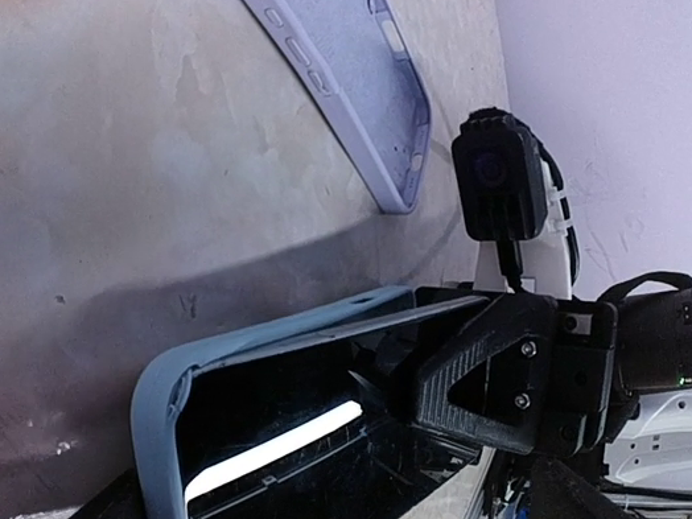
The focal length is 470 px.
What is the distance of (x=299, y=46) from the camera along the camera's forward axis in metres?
0.135

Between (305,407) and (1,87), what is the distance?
96 millimetres

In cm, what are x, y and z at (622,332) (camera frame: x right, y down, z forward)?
(14.3, 3.7, 21.0)

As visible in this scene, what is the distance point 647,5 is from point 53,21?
27.74 inches

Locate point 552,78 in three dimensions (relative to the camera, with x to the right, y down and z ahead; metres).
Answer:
(0.295, -0.258, 0.587)

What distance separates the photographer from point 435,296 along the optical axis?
0.198m

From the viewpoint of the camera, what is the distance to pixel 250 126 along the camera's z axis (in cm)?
13.1

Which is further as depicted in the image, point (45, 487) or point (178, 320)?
point (178, 320)

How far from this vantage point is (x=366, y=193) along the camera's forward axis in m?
0.196

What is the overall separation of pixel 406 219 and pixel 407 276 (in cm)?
2.9

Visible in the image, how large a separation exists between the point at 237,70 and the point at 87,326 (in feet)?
0.268

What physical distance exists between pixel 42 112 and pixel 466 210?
0.170 m

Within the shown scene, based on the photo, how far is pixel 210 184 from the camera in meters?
0.118

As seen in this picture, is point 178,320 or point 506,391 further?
point 506,391

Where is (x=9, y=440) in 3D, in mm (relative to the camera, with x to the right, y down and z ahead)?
(-63, 34, 68)

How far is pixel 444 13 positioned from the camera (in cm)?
31.5

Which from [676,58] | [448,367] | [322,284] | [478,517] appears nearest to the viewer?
[448,367]

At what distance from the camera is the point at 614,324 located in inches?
6.91

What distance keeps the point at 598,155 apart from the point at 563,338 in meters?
0.517

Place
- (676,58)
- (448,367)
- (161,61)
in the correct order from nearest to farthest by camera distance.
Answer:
(161,61), (448,367), (676,58)

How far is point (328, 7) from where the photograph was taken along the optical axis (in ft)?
0.529

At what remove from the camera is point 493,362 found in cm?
17.2

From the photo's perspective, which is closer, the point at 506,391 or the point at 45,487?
the point at 45,487
